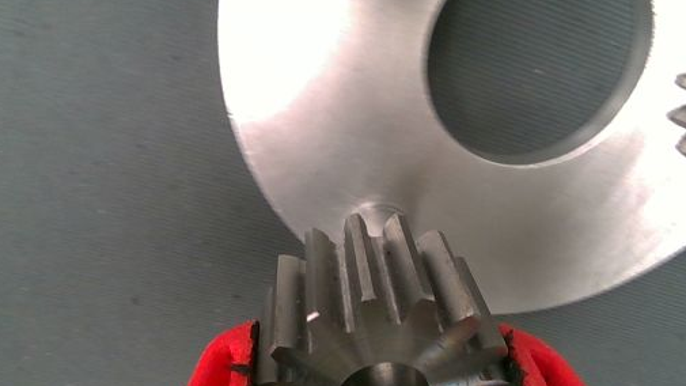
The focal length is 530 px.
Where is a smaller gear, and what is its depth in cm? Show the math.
Location: (382, 349)
Endpoints: (258, 345), (506, 345)
Span in the image = 506 - 258 = 248 px
Actual span ≈ 3.9 cm
Distance from the camera = focal length · actual span / span in the image = 530 · 3.9 / 248 = 8.3 cm
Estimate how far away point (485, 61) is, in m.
0.127
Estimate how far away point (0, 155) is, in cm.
13.2
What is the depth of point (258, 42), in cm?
11.6
